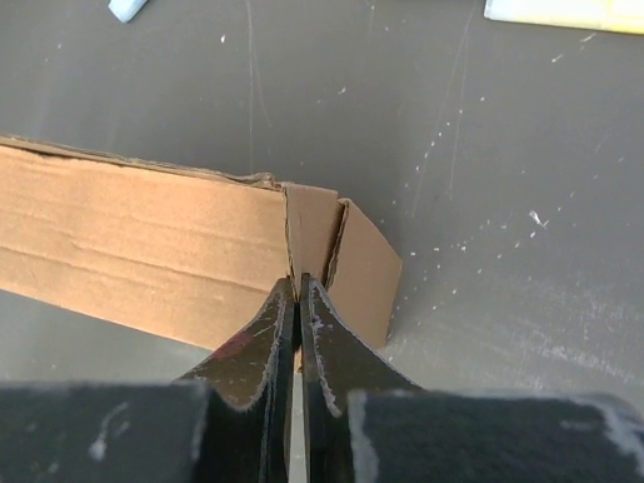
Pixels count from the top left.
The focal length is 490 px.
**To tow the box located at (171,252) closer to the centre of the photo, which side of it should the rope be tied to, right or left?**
Right

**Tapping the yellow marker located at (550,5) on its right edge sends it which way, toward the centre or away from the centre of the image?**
Toward the centre

